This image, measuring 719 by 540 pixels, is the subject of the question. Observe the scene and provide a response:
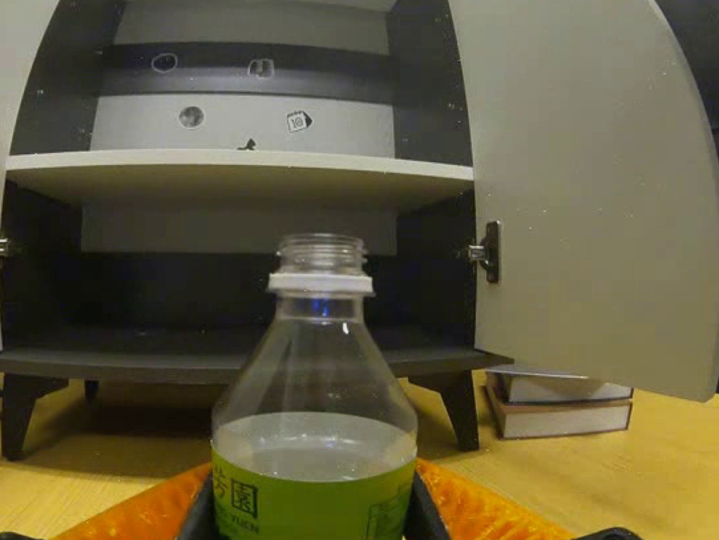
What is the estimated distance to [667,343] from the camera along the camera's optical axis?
200 mm

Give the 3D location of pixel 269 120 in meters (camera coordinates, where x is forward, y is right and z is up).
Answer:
(0.586, -0.130, 0.254)

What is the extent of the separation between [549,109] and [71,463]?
54.7 cm

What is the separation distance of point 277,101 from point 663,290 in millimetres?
572

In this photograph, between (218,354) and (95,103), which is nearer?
(218,354)

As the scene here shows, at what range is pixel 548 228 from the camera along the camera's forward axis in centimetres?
31.1

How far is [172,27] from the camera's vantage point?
0.529 metres

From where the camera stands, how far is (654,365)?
0.680ft

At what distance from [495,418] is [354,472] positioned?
0.476 m

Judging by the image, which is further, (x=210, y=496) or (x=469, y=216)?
(x=469, y=216)

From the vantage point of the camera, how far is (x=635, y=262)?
22.9 cm

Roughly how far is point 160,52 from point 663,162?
665 millimetres

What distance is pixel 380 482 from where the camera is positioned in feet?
0.302

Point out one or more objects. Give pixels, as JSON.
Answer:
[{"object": "clear bottle", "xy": [316, 483]}]

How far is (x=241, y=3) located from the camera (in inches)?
22.01

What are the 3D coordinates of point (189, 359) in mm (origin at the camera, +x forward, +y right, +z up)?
(345, -149, -90)

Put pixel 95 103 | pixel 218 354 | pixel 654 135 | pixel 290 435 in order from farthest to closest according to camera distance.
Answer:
1. pixel 95 103
2. pixel 218 354
3. pixel 654 135
4. pixel 290 435

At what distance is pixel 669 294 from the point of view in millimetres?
202
